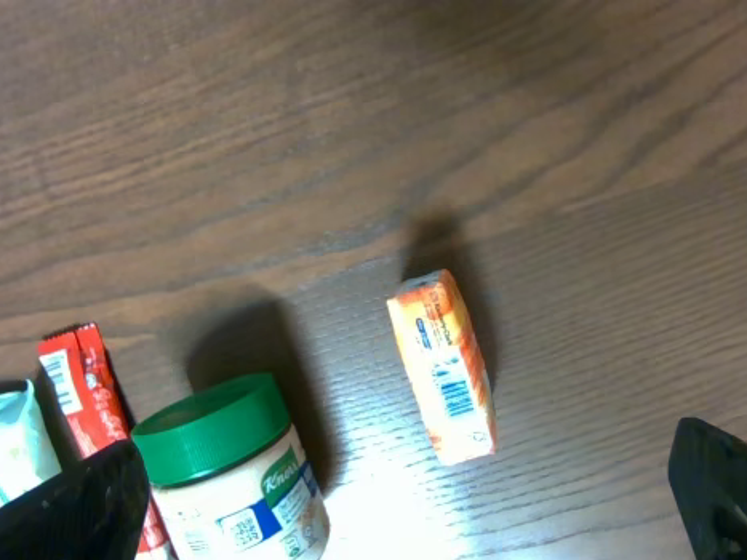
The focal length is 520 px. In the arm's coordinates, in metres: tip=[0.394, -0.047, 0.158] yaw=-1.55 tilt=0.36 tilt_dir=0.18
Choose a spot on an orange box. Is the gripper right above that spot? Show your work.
Orange box: pixel (434, 330)
Going straight down, the gripper lands at: (413, 351)
Gap right in the image ≈ 0.008 m
Gap up in the image ≈ 0.010 m
Image right, in the arm's axes = (cos(yaw), sin(yaw)) = (cos(-1.55), sin(-1.55)) = (0.021, -1.000)
Image up, in the arm's axes = (-sin(yaw), cos(yaw)) = (1.000, 0.021)
Move = gap right × image right + gap up × image up = 0.008 × (0.021, -1.000) + 0.010 × (1.000, 0.021) = (0.010, -0.008) m
Goal = tip + move = (0.394, -0.047) + (0.010, -0.008) = (0.404, -0.055) m
Distance to move = √(0.010² + (-0.008)²) = 0.013 m
Lined up (within 0.02 m)? 0.013 < 0.02, so yes
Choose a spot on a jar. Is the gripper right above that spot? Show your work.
Jar: pixel (237, 495)
Going straight down, the gripper lands at: (413, 351)
Gap right in the image ≈ -0.070 m
Gap up in the image ≈ -0.058 m
Image right, in the arm's axes = (cos(yaw), sin(yaw)) = (cos(-1.55), sin(-1.55)) = (0.021, -1.000)
Image up, in the arm's axes = (-sin(yaw), cos(yaw)) = (1.000, 0.021)
Move = gap right × image right + gap up × image up = -0.070 × (0.021, -1.000) + (-0.058) × (1.000, 0.021) = (-0.059, 0.069) m
Goal = tip + move = (0.394, -0.047) + (-0.059, 0.069) = (0.335, 0.022) m
Distance to move = √((-0.059)² + 0.069²) = 0.091 m
Lined up (within 0.02 m)? 0.091 ≥ 0.02, so no
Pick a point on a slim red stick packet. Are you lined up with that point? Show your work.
Slim red stick packet: pixel (74, 360)
Going straight down, the gripper lands at: (413, 351)
Gap right in the image ≈ -0.177 m
Gap up in the image ≈ -0.017 m
Image right, in the arm's axes = (cos(yaw), sin(yaw)) = (cos(-1.55), sin(-1.55)) = (0.021, -1.000)
Image up, in the arm's axes = (-sin(yaw), cos(yaw)) = (1.000, 0.021)
Move = gap right × image right + gap up × image up = -0.177 × (0.021, -1.000) + (-0.017) × (1.000, 0.021) = (-0.021, 0.177) m
Goal = tip + move = (0.394, -0.047) + (-0.021, 0.177) = (0.373, 0.130) m
Distance to move = √((-0.021)² + 0.177²) = 0.178 m
Lined up (within 0.02 m)? 0.178 ≥ 0.02, so no
